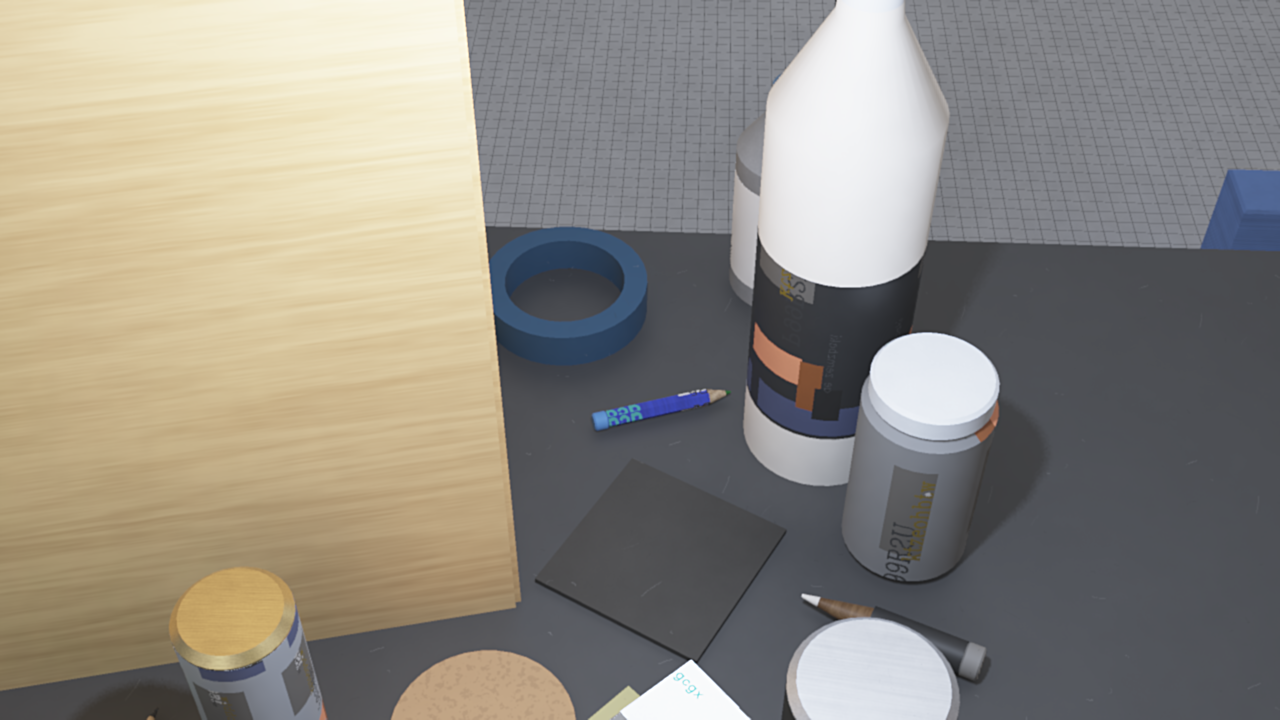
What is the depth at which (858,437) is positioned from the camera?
768 mm

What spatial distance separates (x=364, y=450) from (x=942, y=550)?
1.015 feet

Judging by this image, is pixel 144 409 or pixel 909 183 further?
pixel 909 183

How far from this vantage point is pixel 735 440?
0.88 m

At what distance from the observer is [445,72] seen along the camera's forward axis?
555 millimetres

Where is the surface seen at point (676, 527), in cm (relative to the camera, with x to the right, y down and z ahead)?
(2.0, 9.3, 83.3)

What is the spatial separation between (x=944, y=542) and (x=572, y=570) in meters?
0.20

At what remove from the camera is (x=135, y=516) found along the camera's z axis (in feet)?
2.27

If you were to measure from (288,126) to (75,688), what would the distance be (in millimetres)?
364

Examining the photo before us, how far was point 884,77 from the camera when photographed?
0.68 metres

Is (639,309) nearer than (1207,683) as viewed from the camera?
No

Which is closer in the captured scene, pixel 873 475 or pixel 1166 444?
pixel 873 475

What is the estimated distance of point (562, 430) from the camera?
2.917ft

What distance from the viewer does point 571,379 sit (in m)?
0.92

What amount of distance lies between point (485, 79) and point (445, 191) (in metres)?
2.19

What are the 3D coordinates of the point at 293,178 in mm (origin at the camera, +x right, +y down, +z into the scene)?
(-133, -70, 576)

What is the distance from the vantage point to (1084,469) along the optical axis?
86.8 centimetres

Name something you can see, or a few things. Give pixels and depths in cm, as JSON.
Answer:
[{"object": "jar", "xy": [919, 455], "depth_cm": 73.3}]
